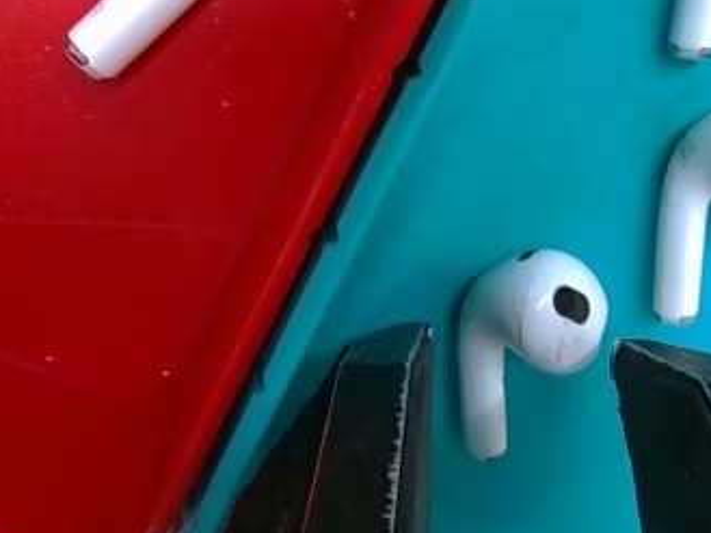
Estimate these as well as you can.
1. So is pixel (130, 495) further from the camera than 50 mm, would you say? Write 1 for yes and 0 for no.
1
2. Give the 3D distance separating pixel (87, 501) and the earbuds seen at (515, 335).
50 mm.
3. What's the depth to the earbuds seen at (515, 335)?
100 mm.
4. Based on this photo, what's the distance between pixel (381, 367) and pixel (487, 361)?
25 mm.
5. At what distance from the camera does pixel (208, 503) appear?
88 mm.
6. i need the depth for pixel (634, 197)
109 mm.
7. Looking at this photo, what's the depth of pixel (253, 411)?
86 mm.
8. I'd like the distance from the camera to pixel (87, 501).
92 mm.
